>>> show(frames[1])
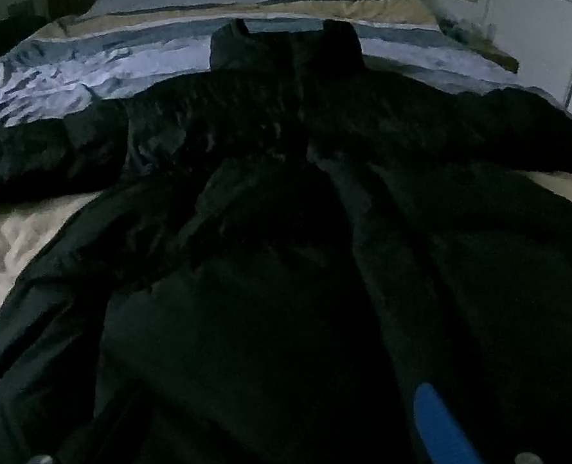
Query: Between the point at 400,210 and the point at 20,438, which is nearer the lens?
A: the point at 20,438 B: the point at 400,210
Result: A
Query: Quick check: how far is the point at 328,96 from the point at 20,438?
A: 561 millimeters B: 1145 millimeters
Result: A
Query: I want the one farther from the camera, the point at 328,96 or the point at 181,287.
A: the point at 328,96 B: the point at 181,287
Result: A
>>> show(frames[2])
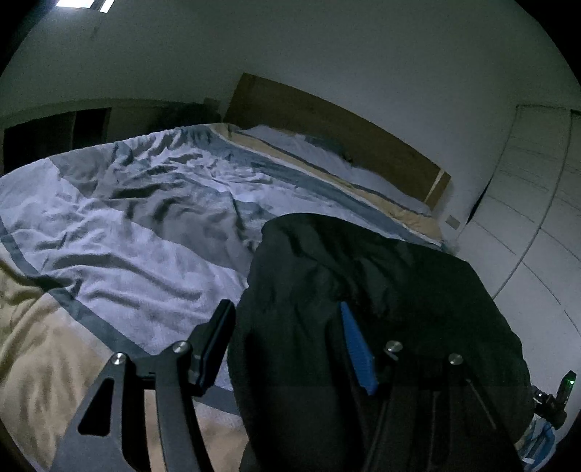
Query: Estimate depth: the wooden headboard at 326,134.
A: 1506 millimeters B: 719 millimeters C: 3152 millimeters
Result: A
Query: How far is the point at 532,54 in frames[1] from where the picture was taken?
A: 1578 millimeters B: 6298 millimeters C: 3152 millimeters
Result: A
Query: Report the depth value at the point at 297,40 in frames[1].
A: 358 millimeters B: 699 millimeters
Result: B
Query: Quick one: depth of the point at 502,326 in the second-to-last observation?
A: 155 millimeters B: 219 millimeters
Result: B
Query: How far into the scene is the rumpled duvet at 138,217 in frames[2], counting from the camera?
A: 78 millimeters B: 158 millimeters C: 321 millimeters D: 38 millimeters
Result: C
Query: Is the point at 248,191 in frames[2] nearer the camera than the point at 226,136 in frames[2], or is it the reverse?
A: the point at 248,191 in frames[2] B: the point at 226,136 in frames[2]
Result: A
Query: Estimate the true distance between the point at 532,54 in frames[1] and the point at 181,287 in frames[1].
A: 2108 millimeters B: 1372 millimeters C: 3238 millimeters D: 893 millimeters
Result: A
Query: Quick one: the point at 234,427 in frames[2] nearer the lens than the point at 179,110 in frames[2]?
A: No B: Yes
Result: B
